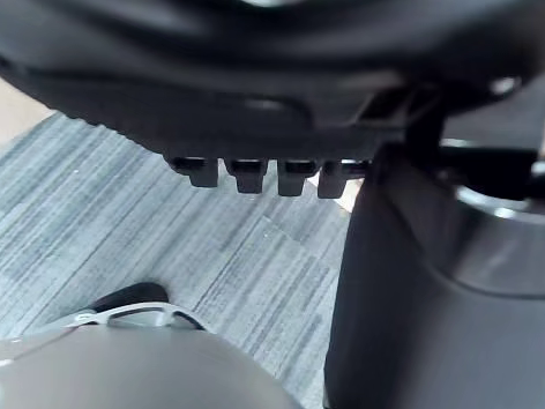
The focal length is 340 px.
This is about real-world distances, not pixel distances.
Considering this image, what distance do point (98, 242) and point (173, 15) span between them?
0.590 m

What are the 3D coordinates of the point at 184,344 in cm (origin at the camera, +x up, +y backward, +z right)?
(-4.1, -9.8, -2.6)

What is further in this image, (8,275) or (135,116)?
(8,275)

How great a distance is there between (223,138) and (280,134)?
0.037ft

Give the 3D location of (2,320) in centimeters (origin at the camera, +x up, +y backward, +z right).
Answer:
(-17.2, -49.9, -39.9)

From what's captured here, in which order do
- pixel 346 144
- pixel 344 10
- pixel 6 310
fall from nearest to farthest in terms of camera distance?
pixel 344 10 < pixel 346 144 < pixel 6 310

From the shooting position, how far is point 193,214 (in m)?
0.609

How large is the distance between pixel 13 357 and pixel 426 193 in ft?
0.463

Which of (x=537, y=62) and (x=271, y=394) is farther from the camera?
(x=271, y=394)

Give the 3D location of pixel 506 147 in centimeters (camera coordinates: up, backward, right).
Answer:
(0.8, -4.7, 3.2)

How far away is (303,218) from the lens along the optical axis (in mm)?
660

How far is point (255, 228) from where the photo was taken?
63.2 cm

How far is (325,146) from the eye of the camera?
0.215 ft

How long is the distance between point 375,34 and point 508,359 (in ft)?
0.142

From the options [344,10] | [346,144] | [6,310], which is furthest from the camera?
[6,310]

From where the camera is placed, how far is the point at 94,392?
7.9 centimetres

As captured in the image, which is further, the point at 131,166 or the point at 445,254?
the point at 131,166

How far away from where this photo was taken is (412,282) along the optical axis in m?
0.046

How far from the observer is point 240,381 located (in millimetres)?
81

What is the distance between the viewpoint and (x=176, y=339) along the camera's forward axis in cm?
10.3

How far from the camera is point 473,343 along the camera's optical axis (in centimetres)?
4.2

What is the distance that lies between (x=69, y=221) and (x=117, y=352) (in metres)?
0.537
